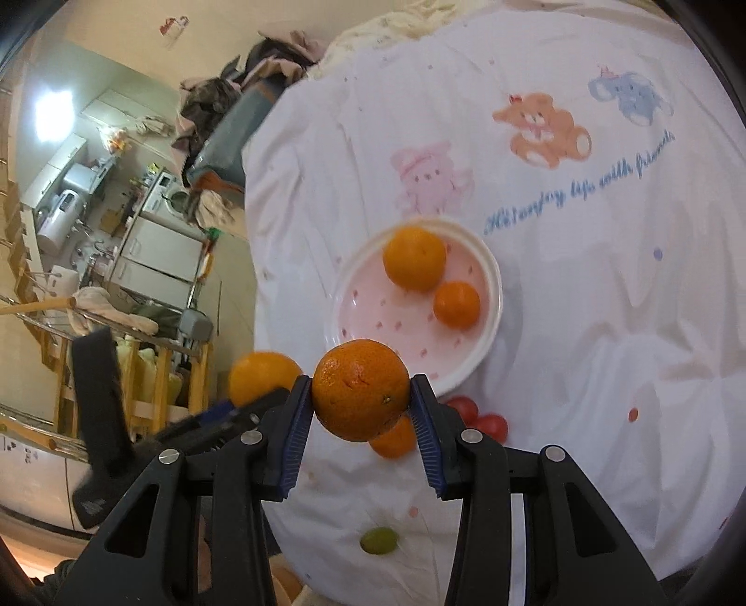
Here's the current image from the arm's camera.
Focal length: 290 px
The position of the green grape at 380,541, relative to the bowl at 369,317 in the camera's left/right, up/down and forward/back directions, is 9mm right, 195mm down and 135mm back.
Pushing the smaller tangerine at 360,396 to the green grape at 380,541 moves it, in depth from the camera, farther
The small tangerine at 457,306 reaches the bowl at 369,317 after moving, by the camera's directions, 73mm left, 12mm down and 91mm forward.
